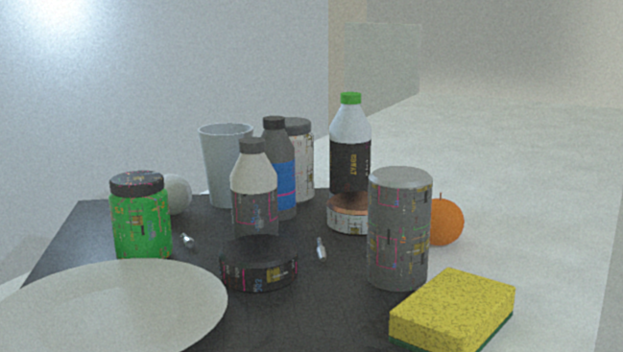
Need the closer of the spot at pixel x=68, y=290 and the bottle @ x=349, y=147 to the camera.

the spot at pixel x=68, y=290

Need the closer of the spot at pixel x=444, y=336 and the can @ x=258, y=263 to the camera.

the spot at pixel x=444, y=336

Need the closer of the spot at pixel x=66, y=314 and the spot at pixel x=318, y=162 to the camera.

the spot at pixel x=66, y=314

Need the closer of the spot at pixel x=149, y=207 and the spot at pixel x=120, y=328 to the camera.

the spot at pixel x=120, y=328

